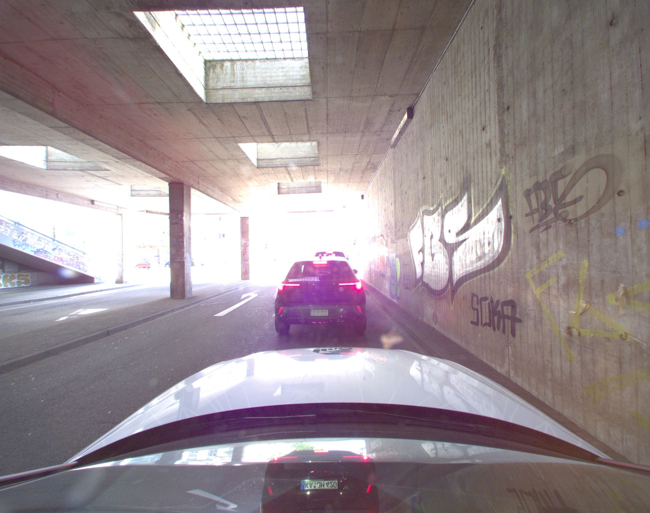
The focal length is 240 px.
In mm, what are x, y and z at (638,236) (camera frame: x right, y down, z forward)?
(2045, -125, 1612)

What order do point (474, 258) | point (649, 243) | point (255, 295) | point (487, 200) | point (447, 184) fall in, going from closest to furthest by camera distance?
1. point (649, 243)
2. point (487, 200)
3. point (474, 258)
4. point (447, 184)
5. point (255, 295)

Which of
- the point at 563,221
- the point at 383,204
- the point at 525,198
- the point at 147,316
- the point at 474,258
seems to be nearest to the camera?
the point at 563,221

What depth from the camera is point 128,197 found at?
42.0 feet

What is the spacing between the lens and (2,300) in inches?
377

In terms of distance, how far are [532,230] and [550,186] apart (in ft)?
1.41

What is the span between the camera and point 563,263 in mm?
2134

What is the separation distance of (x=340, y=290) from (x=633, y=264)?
345cm

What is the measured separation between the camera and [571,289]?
2057mm

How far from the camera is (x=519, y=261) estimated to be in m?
2.61

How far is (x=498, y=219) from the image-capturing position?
2912 mm

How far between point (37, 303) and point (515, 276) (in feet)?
49.1

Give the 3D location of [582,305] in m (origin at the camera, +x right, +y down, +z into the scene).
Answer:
(2.04, 0.40, 1.97)

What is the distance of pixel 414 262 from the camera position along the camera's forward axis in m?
5.76

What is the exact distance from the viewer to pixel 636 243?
5.33 feet

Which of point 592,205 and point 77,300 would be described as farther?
point 77,300

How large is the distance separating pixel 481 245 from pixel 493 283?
0.51 m

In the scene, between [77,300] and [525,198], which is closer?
[525,198]

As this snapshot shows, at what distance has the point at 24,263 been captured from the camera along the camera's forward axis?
1323cm

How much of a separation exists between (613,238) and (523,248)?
804mm

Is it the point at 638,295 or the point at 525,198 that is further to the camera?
the point at 525,198

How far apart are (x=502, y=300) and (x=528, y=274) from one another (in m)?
0.49

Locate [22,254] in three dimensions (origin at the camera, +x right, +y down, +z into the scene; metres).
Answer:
(-15.49, -0.01, 12.26)
